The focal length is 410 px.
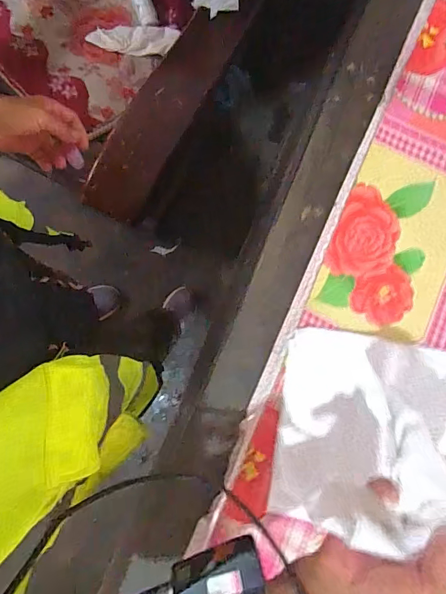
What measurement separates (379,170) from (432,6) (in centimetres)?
26.6

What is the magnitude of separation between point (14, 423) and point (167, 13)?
0.994 m

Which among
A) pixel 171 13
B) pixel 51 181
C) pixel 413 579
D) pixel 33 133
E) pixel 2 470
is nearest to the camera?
pixel 2 470

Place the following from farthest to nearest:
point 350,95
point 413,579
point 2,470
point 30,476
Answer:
point 350,95 > point 413,579 > point 30,476 > point 2,470

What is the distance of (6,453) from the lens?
0.211 meters

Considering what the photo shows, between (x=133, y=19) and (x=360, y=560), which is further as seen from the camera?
(x=133, y=19)

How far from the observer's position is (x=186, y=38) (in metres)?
0.685

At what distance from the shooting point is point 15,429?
219 millimetres

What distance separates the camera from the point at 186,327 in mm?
531

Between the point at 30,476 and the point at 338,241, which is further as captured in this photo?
the point at 338,241

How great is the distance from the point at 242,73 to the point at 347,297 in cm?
47.4

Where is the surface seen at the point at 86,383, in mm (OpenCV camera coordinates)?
(-103, 60, 305)

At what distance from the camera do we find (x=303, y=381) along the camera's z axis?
21.16 inches

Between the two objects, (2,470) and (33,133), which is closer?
(2,470)

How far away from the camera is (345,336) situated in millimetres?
537

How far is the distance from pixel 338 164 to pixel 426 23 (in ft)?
0.823

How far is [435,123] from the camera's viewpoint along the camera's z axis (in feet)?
1.822

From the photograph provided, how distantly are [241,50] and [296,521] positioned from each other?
0.750 meters

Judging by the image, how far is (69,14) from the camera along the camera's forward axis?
3.000 ft

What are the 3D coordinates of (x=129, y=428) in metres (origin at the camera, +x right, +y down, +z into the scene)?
(-0.103, 0.132, 0.452)

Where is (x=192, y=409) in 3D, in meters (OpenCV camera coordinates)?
(-0.042, 0.129, 0.523)

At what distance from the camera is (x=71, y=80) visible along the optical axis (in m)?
0.858

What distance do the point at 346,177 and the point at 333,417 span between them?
0.993 ft
